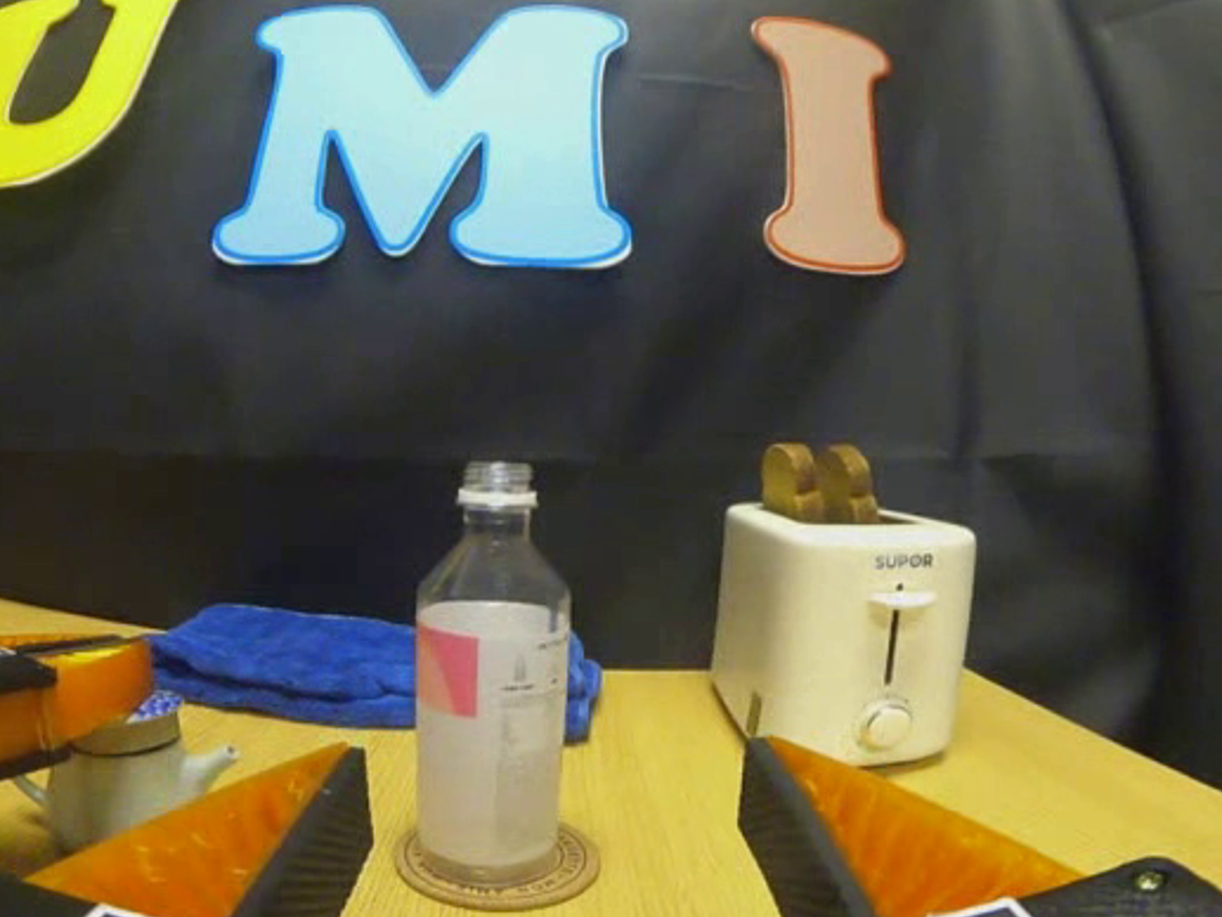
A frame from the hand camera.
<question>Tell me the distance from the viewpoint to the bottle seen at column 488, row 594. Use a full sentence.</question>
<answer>The camera depth at the bottle seen at column 488, row 594 is 253 mm.</answer>
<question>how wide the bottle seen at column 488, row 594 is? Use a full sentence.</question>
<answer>The bottle seen at column 488, row 594 has a width of 53 mm.</answer>
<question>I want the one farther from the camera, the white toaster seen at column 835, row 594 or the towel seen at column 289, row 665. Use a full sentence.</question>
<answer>Out of the white toaster seen at column 835, row 594 and the towel seen at column 289, row 665, the one further from the camera is the towel.</answer>
